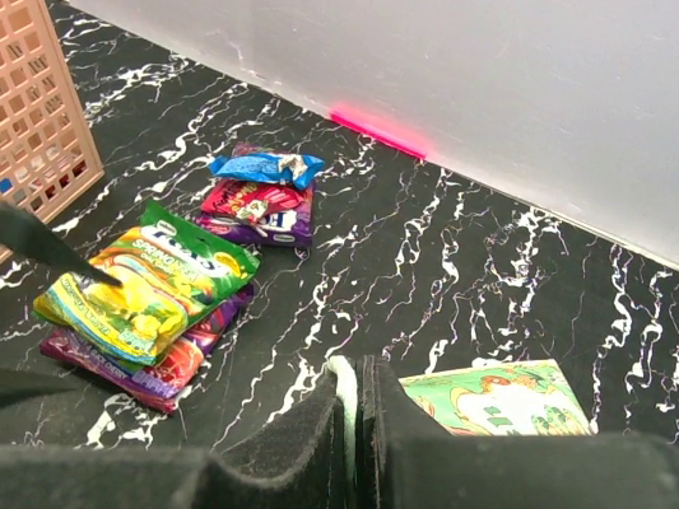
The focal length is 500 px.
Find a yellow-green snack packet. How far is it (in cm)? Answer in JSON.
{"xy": [176, 271], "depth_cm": 45.9}
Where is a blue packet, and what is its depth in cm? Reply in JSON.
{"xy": [261, 167], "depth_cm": 55.0}
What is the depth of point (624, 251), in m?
0.682
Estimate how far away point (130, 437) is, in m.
0.431
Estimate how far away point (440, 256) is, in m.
0.616
